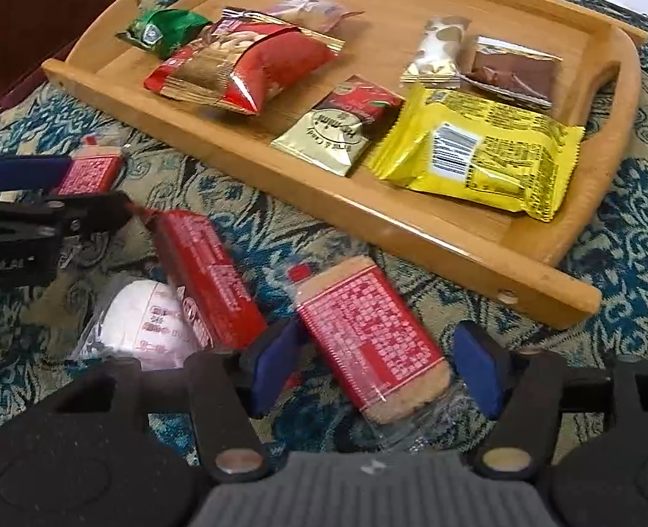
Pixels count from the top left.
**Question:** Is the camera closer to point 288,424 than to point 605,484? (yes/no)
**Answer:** No

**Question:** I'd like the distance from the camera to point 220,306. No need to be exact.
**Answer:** Maybe 16 cm.

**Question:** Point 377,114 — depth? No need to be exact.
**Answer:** Roughly 21 cm.

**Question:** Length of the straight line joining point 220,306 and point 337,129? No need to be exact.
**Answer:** Straight line: 10 cm.

